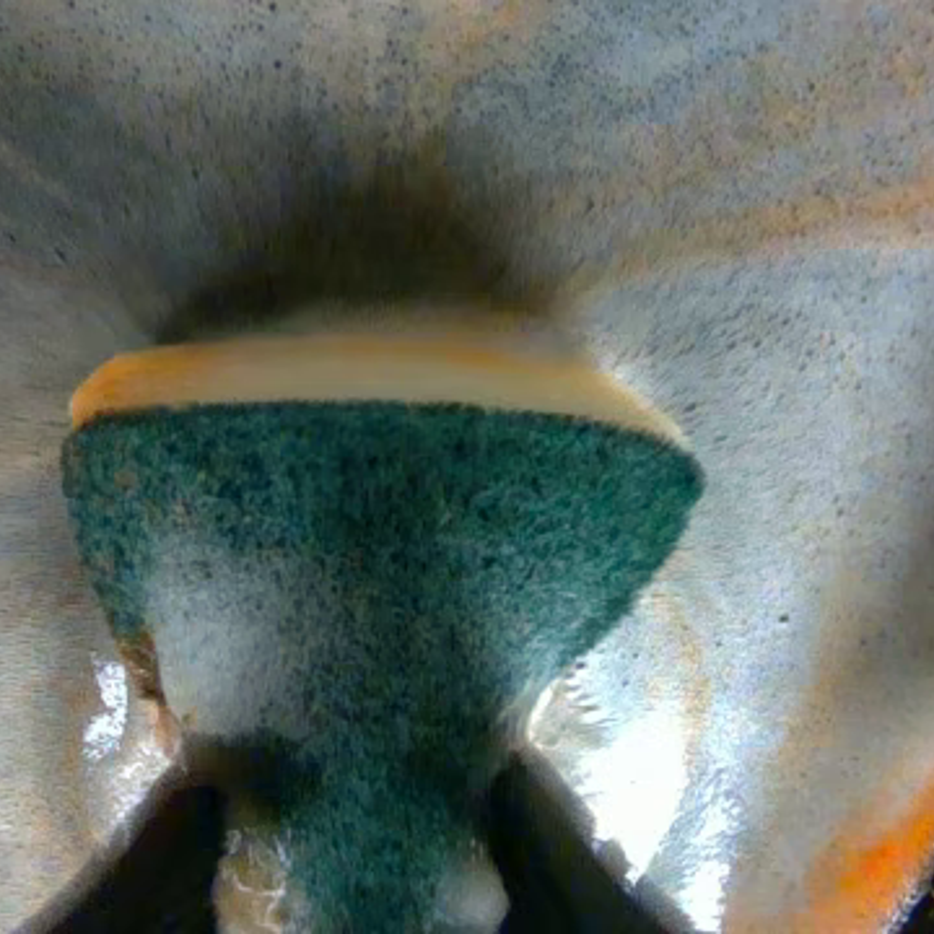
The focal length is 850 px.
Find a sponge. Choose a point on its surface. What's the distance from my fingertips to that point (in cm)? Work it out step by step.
Where the fingertips would meet: at (356, 767), depth ≈ 9.5 cm
Sponge: at (377, 514), depth ≈ 7.3 cm
Forward = object depth - fingertip depth = 7.3 - 9.5 = -2.2 cm
Right of the fingertips ≈ 0.2 cm
Down from the fingertips ≈ -3.0 cm
Straight-line distance = √(forward² + right² + down²) = √((-2.2)² + 0.2² + (-3.0)²) = 3.7 cm
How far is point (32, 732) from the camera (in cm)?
11.1
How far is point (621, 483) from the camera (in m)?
0.075
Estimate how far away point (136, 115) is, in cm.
9.1
